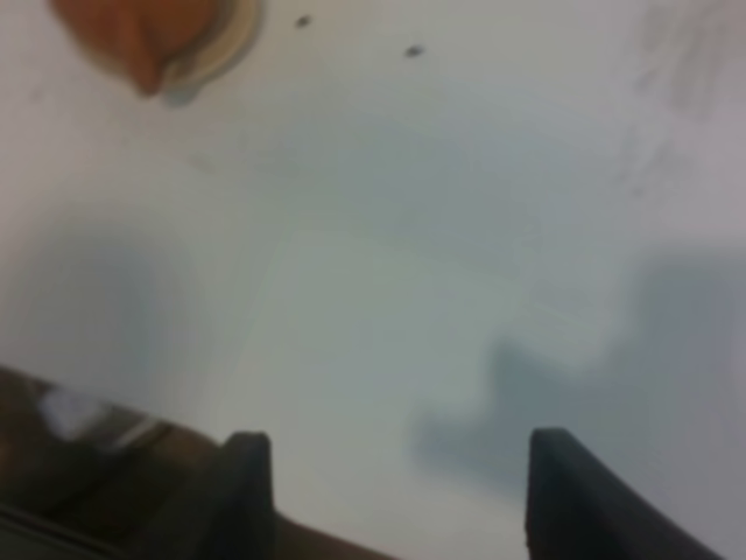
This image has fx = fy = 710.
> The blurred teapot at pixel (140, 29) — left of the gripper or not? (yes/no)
yes
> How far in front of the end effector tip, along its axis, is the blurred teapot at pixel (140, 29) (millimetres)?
approx. 271 mm
